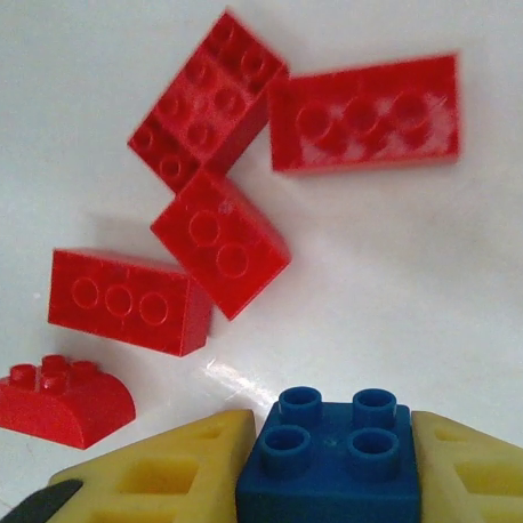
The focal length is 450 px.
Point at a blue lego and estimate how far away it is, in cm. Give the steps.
Position in the image: (329, 480)
Edge pixels: (244, 467), (416, 467)
Size in the image = 416 - 244 = 172 px
Actual size: about 2.8 cm
Distance = focal length * actual size / size in the image = 450 * 2.8 / 172 = 7.3 cm
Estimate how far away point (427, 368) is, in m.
0.171
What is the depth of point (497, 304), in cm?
16.3
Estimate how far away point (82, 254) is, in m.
0.181
